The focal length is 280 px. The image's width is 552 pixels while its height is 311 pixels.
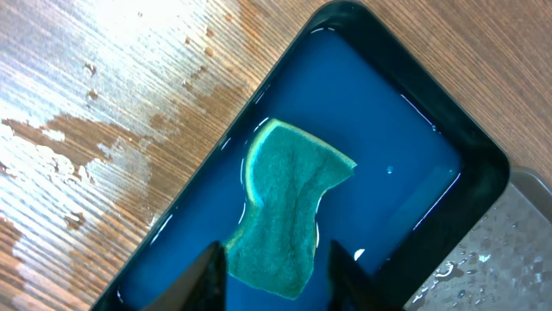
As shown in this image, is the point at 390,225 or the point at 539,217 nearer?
the point at 390,225

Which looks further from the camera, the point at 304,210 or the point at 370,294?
the point at 304,210

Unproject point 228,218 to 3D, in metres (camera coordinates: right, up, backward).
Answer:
(-0.037, -0.047, -0.213)

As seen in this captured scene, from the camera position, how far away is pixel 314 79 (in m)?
0.20

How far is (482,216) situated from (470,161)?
4.4 cm

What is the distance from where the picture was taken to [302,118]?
20.7 cm

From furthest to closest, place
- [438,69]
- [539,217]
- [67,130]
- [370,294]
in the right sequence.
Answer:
[539,217]
[438,69]
[67,130]
[370,294]

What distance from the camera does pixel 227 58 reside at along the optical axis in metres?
0.19

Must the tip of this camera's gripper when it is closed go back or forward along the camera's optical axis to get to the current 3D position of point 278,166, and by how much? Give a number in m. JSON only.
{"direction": "forward", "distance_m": 0.088}

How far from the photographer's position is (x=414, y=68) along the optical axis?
6.89 inches

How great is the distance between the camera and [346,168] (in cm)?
18.8

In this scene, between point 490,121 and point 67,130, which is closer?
point 67,130

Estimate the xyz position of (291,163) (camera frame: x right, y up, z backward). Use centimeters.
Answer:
(1.0, -0.5, -18.4)

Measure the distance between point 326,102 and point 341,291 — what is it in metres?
0.16

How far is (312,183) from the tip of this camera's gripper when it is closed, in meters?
0.10

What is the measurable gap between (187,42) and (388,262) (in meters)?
0.24

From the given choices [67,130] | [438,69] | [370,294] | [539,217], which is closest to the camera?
[370,294]

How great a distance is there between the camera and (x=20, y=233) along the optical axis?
0.20 m

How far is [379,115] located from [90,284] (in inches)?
10.11

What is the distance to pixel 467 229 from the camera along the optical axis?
0.682ft

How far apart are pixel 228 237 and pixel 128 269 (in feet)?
0.26

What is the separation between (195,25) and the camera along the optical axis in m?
0.19

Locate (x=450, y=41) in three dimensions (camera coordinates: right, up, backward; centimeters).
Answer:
(13.7, 8.9, -21.7)

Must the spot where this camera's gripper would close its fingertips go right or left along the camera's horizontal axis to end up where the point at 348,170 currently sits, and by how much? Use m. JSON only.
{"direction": "right", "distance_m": 0.050}

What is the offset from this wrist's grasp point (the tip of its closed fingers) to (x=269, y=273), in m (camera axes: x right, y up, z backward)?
(-0.004, -0.050, -0.105)

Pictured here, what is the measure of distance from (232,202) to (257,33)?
0.12 m

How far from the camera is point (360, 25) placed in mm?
171
